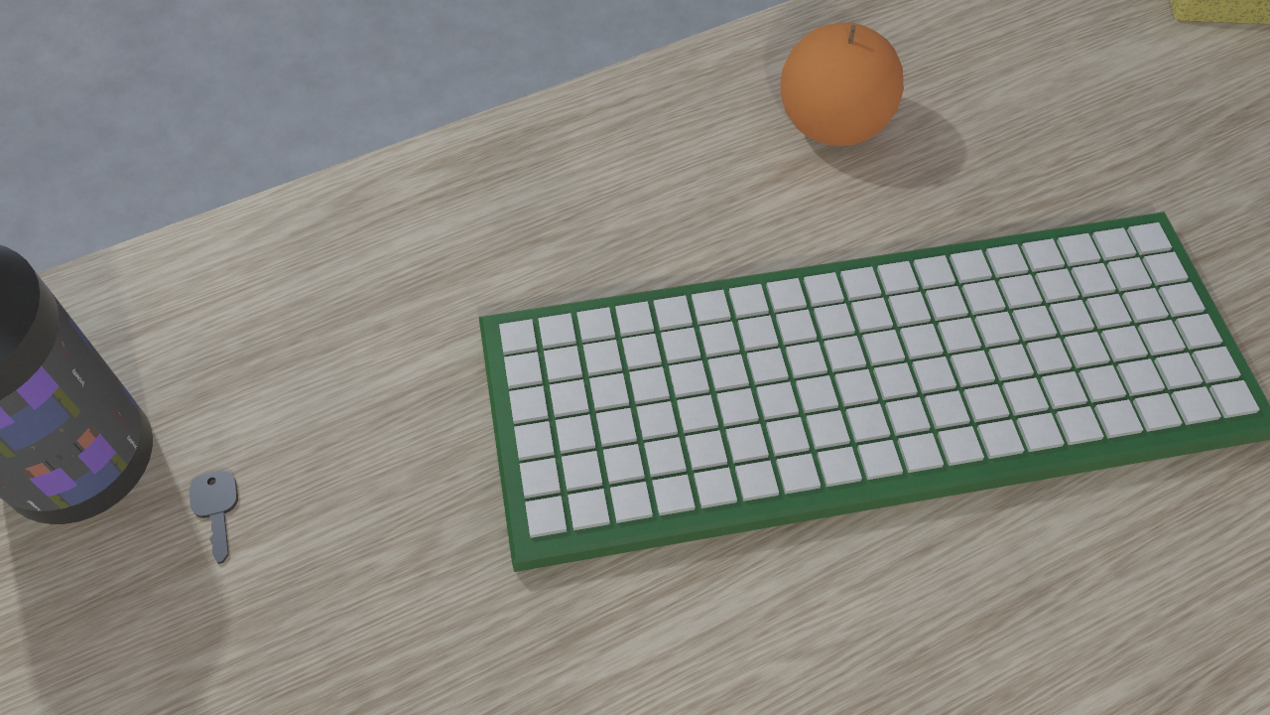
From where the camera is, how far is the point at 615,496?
500 millimetres

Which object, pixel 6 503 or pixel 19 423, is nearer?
pixel 19 423

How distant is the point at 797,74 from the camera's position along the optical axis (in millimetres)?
594

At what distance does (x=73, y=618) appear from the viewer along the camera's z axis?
1.606ft

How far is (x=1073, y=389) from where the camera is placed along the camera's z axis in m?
0.53

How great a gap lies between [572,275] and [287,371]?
0.15m

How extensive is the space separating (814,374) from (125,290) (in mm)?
350

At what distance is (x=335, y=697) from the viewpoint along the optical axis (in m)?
0.47

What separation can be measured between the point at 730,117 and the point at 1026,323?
203mm

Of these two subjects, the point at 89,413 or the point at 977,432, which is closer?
the point at 89,413

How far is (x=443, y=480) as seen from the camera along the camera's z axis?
0.52m

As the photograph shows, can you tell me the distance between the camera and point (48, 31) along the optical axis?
6.638ft

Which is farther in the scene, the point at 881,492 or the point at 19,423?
the point at 881,492

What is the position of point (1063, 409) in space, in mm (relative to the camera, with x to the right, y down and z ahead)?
(199, 24, 526)

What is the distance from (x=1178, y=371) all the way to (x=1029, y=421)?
0.260ft

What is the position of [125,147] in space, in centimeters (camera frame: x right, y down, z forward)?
(-84.4, -34.8, 187.9)

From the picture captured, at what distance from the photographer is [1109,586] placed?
1.627 ft
